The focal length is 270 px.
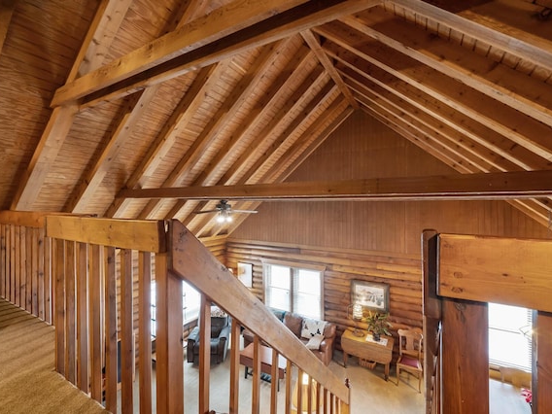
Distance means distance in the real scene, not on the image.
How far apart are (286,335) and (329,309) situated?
6118mm

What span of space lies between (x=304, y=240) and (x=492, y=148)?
5.09 meters

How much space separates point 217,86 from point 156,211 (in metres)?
3.39

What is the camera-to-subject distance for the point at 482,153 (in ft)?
11.3

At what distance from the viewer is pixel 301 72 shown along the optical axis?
4.28m

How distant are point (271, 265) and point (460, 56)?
7.07 meters

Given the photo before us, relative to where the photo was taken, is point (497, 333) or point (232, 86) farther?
point (497, 333)

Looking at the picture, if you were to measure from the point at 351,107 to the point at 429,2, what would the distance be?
513 cm

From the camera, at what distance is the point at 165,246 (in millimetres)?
1004

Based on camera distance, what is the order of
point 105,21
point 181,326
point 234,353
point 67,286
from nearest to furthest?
point 181,326 < point 234,353 < point 67,286 < point 105,21

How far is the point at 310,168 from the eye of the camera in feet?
23.1

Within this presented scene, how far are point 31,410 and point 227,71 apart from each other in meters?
3.68

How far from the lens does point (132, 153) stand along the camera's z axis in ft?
13.8

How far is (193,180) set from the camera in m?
5.65

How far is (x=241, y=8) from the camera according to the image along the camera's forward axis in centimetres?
161

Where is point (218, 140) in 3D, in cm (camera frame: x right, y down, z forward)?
(-102, -118, 483)

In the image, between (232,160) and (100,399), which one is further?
(232,160)

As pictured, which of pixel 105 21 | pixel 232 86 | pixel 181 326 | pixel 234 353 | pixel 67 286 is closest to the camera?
pixel 181 326

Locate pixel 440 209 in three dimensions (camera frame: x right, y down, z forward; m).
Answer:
(3.58, 0.06, 5.77)

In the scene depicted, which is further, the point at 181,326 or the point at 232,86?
the point at 232,86

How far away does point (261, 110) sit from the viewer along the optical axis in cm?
442

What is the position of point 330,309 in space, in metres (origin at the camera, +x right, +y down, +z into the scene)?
(1.47, 2.73, 7.14)

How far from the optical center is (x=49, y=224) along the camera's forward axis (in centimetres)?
168
